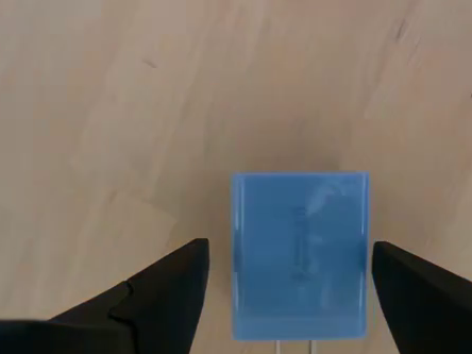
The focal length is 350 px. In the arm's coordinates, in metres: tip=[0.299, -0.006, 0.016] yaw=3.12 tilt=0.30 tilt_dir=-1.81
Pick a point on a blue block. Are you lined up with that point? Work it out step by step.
Blue block: pixel (302, 255)
Where the gripper would land: (289, 254)
Gap right in the picture: about 0.004 m
Gap up in the picture: about 0.000 m
Picture right, in the arm's axes = (cos(yaw), sin(yaw)) = (cos(3.12), sin(3.12)) = (-1.000, 0.022)
Picture up, in the arm's axes = (-sin(yaw), cos(yaw)) = (-0.022, -1.000)
Move = gap right * picture right + gap up * picture up = 0.004 * (-1.000, 0.022) + 0.000 * (-0.022, -1.000) = (-0.004, 0.000) m
Target = tip + move = (0.299, -0.006) + (-0.004, 0.000) = (0.295, -0.006) m
Length of the move = sqrt((-0.004)^2 + 0.000^2) = 0.004 m
Lined up (within 0.02 m)? 0.004 < 0.02, so yes
